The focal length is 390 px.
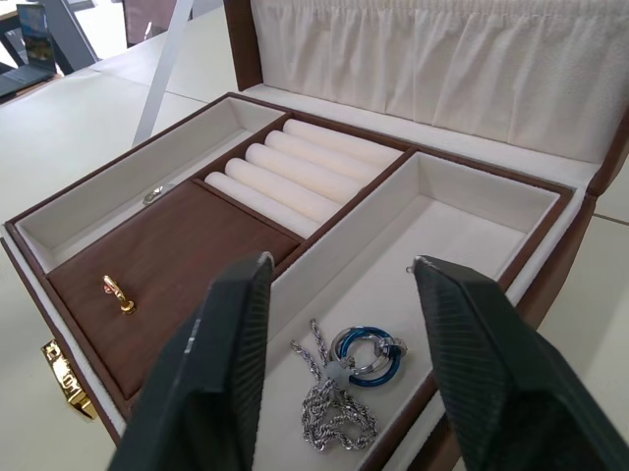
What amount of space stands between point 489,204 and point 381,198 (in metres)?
0.045

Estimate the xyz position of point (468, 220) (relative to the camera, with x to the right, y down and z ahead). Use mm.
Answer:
(66, -6, 165)

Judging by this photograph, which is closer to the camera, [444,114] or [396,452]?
[396,452]

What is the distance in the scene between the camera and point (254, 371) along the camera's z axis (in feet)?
0.225

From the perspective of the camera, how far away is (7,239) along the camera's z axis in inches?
7.39

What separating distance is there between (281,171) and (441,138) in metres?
0.079

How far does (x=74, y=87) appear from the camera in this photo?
0.558 metres

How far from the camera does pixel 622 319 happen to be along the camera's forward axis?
0.529ft

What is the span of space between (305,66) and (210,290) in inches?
8.25

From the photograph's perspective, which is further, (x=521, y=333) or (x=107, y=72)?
(x=107, y=72)

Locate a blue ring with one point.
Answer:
(360, 353)

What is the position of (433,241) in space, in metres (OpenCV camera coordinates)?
(0.050, 0.003, 0.160)

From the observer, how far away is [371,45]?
0.205m

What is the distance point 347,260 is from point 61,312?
0.366 ft

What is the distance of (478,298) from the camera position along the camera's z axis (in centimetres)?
6.9

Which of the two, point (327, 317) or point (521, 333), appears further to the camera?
point (327, 317)

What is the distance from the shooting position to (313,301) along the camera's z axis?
148 millimetres

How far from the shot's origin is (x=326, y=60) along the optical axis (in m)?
0.230
